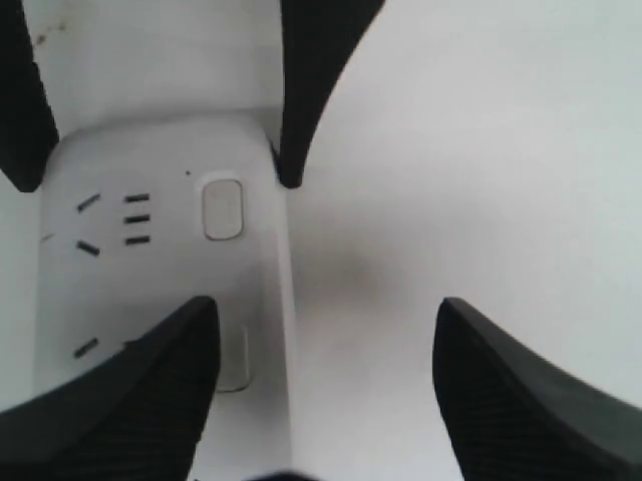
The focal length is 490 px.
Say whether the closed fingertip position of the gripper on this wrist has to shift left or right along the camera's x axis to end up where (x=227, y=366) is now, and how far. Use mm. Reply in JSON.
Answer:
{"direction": "left", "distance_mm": 27}

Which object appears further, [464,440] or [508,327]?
[508,327]

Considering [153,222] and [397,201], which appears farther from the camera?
[397,201]

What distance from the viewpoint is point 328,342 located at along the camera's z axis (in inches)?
6.40

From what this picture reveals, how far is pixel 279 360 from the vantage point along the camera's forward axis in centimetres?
13.9

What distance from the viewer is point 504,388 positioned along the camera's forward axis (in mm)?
81

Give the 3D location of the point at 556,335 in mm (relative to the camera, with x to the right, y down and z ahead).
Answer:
(76, 37, 160)

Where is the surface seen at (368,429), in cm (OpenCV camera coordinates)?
(1.5, 6.6, 15.7)

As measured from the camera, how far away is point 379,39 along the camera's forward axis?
186 millimetres

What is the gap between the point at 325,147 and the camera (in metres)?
0.178

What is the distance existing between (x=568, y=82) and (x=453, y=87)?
1.57 inches

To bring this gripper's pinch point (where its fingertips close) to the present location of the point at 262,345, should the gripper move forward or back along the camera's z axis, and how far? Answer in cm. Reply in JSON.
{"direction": "forward", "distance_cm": 1.9}

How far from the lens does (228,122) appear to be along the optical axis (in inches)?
5.99

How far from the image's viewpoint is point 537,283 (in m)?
0.164

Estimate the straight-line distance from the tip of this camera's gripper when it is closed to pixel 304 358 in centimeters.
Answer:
4.3

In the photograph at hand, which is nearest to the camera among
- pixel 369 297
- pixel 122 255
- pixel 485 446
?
pixel 485 446

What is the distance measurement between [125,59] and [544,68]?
0.515ft

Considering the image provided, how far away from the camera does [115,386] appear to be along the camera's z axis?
7.6 centimetres

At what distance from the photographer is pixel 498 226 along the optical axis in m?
0.169

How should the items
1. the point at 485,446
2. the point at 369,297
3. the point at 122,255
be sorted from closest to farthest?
1. the point at 485,446
2. the point at 122,255
3. the point at 369,297

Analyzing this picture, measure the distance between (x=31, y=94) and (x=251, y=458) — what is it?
0.120m

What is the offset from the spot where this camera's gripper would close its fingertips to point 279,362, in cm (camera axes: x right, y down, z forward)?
(-1.3, 0.6, 1.9)

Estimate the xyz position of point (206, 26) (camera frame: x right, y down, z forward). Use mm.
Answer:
(-44, -76, 195)

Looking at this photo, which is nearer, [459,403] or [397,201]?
[459,403]

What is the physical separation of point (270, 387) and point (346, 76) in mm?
113

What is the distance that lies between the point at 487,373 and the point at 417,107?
114mm

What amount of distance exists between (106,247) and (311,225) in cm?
6.5
